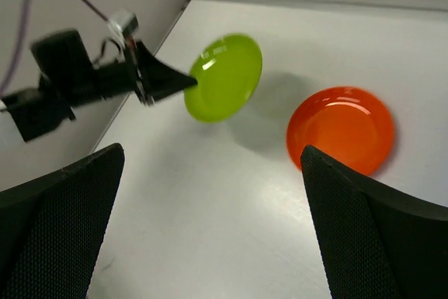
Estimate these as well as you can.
Which direction, right or left, gets the lime green plate at <226, 70> over to the orange plate at <343, 120>?
right
Relative to the photo, should the lime green plate at <226, 70> be pushed down or up so it arrives at the orange plate at <343, 120>?
down
